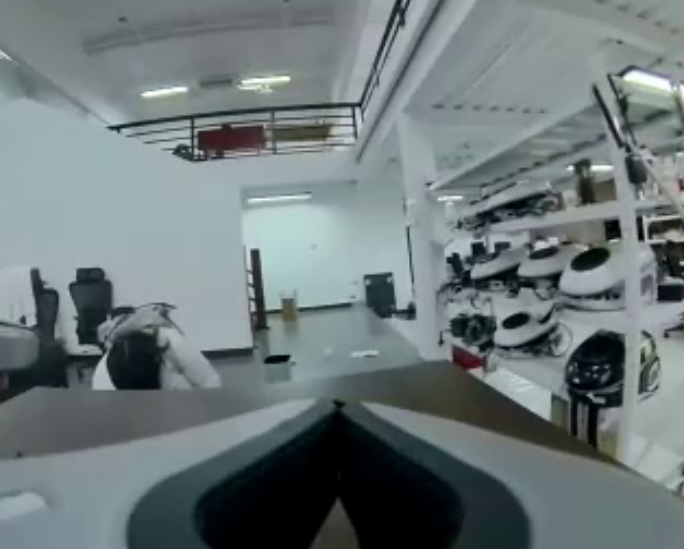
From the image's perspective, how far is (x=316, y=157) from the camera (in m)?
5.109

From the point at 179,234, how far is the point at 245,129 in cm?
255.7

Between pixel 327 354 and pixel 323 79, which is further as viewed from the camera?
pixel 323 79

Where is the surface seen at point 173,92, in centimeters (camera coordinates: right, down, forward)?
(-415.5, -436.5, 679.4)

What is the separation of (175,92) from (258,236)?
15.247 ft

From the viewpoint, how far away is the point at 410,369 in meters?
0.854

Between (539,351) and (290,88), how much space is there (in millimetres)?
8219

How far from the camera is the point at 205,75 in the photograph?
683.3cm

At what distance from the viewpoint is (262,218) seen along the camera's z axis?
5.732 m

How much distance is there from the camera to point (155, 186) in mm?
3452

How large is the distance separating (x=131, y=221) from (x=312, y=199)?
3239 millimetres

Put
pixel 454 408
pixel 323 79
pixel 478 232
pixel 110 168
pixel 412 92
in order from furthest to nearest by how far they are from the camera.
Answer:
pixel 323 79 > pixel 110 168 > pixel 412 92 > pixel 478 232 > pixel 454 408

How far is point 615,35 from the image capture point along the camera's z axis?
5.009 feet

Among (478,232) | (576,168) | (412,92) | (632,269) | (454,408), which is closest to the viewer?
(454,408)

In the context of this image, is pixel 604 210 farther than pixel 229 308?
No

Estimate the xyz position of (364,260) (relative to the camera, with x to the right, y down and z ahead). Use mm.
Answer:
(429, -260, 6132)

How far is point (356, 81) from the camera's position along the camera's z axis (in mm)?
6522

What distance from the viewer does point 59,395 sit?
0.704 metres

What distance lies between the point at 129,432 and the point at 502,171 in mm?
2520

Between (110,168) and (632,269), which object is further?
(110,168)

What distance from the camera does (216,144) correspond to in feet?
16.673

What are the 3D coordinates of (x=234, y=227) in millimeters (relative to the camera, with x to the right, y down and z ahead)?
(-1249, -530, 3671)

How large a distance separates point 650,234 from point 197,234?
7.506m
